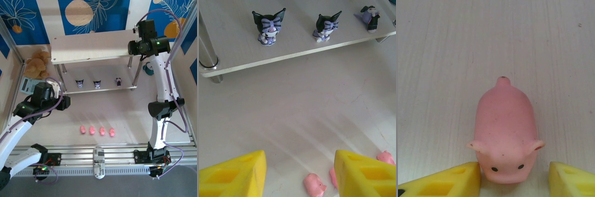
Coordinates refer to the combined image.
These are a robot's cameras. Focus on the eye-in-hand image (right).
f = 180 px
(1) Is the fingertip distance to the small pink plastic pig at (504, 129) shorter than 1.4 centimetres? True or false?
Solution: false
